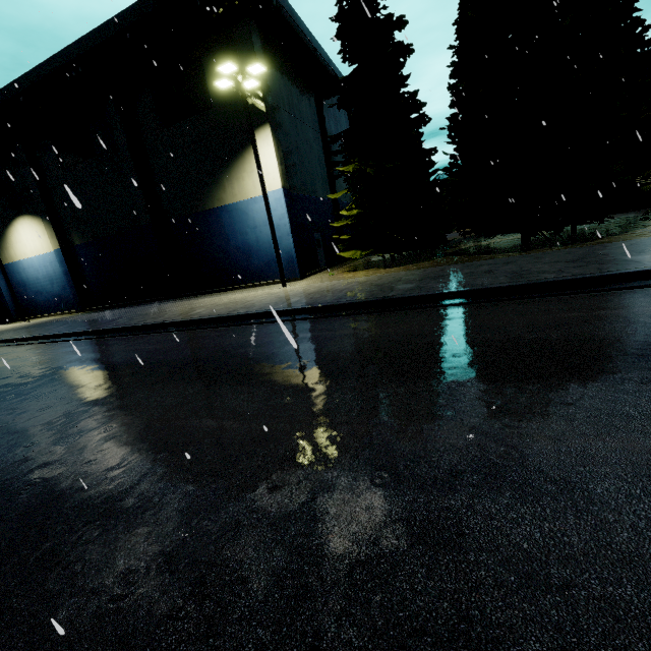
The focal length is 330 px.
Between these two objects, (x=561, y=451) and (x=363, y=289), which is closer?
(x=561, y=451)

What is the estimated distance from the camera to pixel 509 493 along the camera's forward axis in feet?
7.90

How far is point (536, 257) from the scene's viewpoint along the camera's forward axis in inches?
424

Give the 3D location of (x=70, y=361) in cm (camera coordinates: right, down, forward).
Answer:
(-753, 107, 962)

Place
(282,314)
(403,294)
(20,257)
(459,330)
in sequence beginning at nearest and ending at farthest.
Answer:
(459,330) → (403,294) → (282,314) → (20,257)

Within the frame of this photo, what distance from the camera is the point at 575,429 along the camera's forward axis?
9.64ft

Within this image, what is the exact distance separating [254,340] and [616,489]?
7.03 meters

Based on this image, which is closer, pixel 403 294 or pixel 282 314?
pixel 403 294

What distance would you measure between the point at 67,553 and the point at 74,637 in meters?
0.85

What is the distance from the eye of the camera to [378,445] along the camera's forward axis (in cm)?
324

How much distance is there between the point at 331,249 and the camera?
26.2 m

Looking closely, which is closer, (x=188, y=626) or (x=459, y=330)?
(x=188, y=626)

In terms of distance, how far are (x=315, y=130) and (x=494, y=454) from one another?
27.6m

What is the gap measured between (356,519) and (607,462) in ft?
6.54

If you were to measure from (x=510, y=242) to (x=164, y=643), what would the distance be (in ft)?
69.2

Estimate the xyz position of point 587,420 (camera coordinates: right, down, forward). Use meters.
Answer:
(2.43, 0.88, 3.03)

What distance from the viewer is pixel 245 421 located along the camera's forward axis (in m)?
4.20

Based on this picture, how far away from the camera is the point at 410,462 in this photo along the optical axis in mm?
2920

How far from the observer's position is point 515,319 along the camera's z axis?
19.9 feet

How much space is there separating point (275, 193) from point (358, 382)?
1633 cm

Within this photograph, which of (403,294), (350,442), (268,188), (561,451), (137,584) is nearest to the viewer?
(137,584)

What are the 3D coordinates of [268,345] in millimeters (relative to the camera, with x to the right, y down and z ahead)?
(-1319, 455, 7469)

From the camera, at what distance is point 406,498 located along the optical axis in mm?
2535
